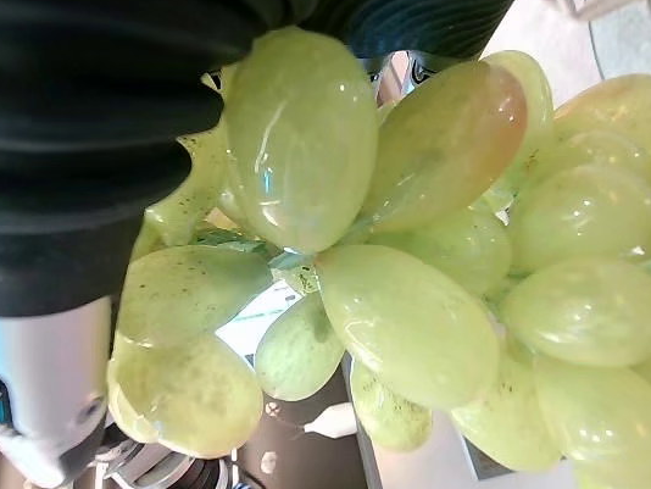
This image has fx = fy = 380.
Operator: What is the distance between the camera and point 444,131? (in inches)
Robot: Depth: 2.7 inches.
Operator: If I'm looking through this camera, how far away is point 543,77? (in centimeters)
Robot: I'd say 8.7 centimeters.
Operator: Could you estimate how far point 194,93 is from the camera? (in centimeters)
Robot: Looks like 5.2 centimeters.
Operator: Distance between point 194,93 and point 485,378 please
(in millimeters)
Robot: I get 64 millimeters.
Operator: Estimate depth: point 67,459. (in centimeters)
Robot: It's about 6.9 centimeters away.
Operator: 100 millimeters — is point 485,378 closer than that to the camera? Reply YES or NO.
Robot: YES
